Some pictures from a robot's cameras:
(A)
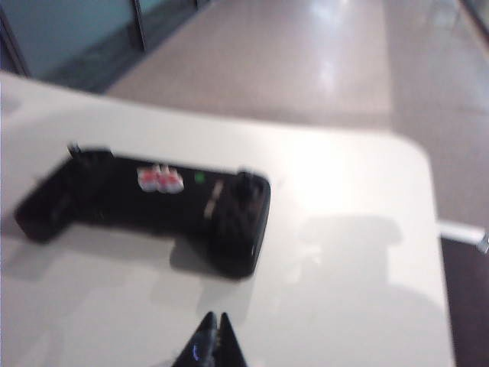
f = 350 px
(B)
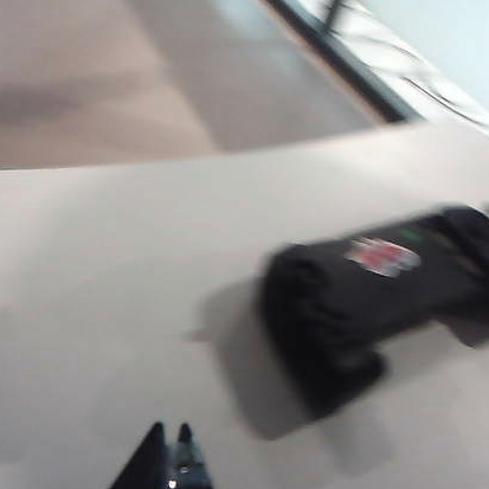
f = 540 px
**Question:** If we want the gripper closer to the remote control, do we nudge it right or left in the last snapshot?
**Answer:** right

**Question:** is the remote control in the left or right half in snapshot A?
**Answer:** left

